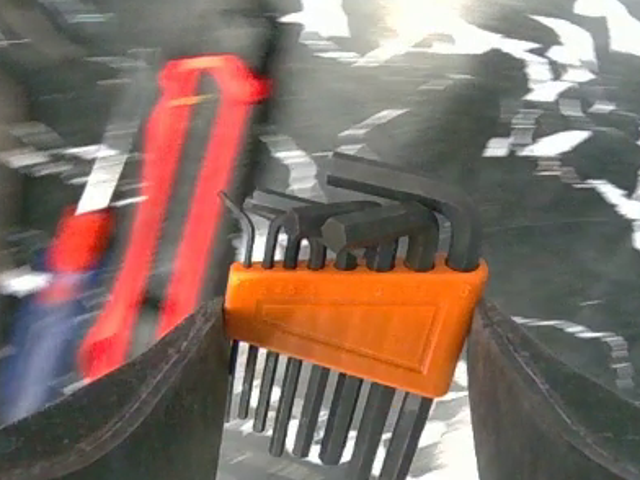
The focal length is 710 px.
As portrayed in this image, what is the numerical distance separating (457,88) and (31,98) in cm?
14.1

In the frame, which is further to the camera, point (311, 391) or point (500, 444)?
point (311, 391)

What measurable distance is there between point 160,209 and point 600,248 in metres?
0.13

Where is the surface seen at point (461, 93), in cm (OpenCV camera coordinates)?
(3.9, -4.0, 19.3)

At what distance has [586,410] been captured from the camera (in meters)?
0.09

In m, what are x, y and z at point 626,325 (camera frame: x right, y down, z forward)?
(0.090, 0.025, 0.202)

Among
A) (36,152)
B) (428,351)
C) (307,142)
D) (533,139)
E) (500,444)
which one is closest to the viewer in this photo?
(500,444)

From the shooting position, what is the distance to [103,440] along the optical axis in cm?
8.1

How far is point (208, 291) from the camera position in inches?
9.38

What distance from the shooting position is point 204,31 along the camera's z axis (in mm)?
210

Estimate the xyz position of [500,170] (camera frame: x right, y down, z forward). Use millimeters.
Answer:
(51, -20, 197)

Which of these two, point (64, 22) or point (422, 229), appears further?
point (64, 22)

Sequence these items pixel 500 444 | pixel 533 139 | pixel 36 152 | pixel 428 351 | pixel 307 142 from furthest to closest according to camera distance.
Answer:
pixel 36 152 > pixel 307 142 > pixel 533 139 > pixel 428 351 > pixel 500 444

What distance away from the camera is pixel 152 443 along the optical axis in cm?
9.2

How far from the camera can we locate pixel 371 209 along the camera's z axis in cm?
13.7

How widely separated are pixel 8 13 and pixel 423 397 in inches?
7.12

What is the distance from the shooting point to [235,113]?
0.664 ft

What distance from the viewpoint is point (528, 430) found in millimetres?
97

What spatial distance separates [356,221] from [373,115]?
77 mm

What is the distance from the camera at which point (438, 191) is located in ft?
0.46

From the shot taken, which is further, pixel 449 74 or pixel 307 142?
pixel 307 142

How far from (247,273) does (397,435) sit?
4.7cm
